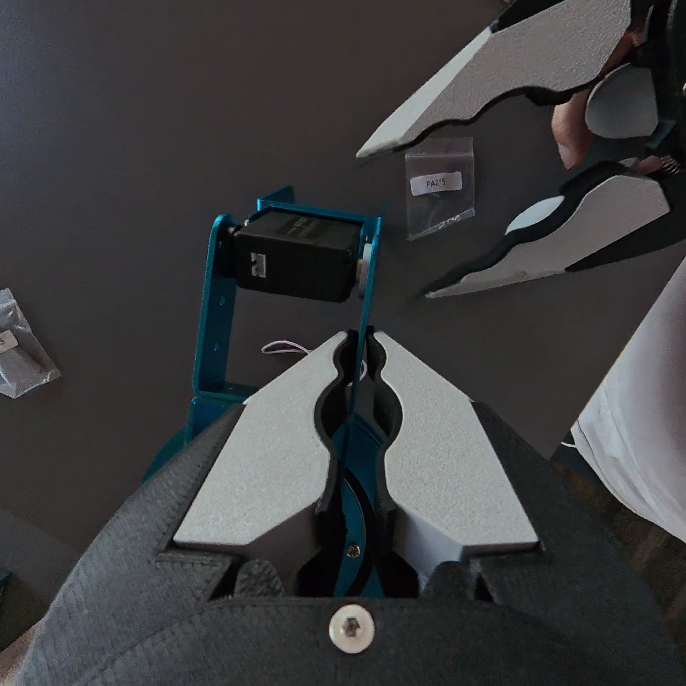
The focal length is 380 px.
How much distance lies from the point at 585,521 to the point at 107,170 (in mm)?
287

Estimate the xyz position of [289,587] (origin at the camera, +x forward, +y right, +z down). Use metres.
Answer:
(0.076, -0.011, 0.051)

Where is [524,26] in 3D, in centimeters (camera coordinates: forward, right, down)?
(13.1, 6.1, -10.6)

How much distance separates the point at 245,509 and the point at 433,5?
0.923ft

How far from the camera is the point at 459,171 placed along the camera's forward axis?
22.6 cm

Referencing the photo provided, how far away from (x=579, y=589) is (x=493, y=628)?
0.018m

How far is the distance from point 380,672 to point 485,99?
0.561ft

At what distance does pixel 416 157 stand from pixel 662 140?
0.402ft

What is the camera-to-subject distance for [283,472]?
0.251 ft

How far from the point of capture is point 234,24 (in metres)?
0.234

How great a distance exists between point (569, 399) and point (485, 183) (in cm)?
14.0

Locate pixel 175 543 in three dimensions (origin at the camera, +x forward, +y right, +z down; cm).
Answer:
(6.4, -2.9, 3.5)

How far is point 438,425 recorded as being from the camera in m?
0.087

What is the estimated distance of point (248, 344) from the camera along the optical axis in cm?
23.6

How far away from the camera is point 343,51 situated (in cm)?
23.0

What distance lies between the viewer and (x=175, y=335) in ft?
0.784

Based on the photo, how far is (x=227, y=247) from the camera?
14.1cm

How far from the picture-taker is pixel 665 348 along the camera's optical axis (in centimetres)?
25.1
